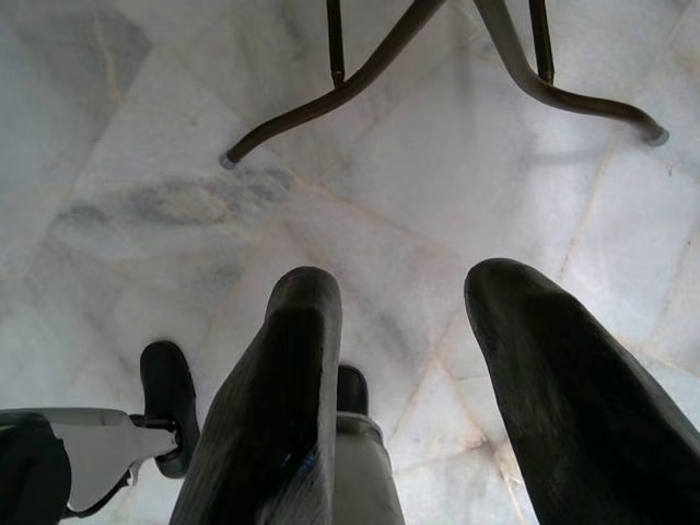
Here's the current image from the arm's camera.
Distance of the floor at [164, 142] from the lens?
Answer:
Roughly 69.3 cm.
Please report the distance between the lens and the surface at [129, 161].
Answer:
Roughly 69.6 cm.
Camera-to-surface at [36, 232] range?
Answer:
Roughly 70.0 cm.
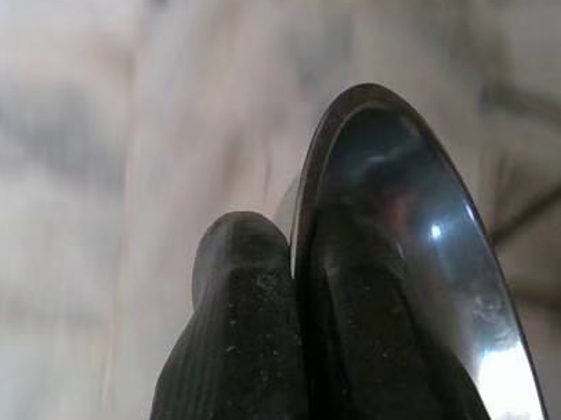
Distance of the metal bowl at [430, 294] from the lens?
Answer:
Roughly 19.1 cm.
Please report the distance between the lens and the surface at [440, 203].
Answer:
Roughly 19.2 cm.
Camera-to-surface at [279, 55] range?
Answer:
Roughly 89.9 cm.
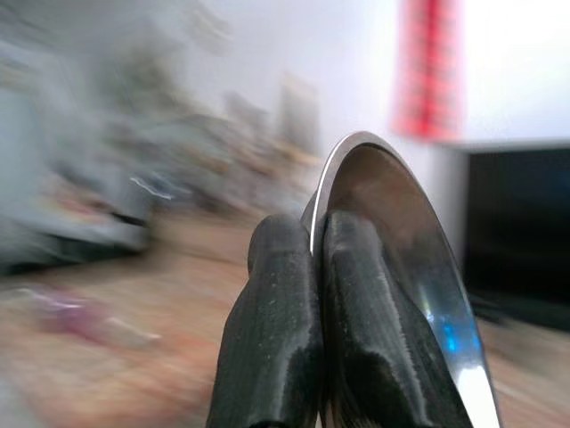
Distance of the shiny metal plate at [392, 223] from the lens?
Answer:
Roughly 19.8 cm.
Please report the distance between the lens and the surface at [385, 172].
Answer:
Roughly 17.8 cm.
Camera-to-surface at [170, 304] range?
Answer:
Roughly 94.0 cm.
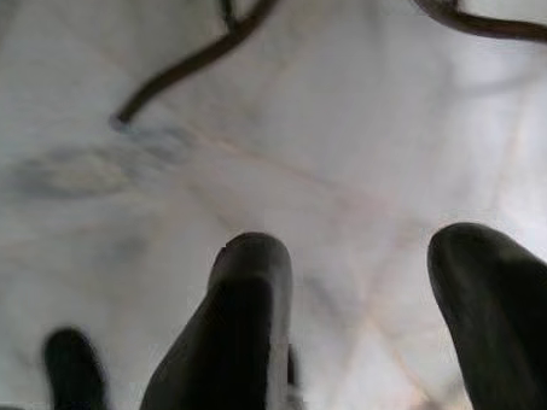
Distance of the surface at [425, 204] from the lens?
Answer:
Roughly 63.1 cm.
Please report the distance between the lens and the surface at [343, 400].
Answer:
Roughly 60.9 cm.
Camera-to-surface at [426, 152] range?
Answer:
Roughly 64.0 cm.
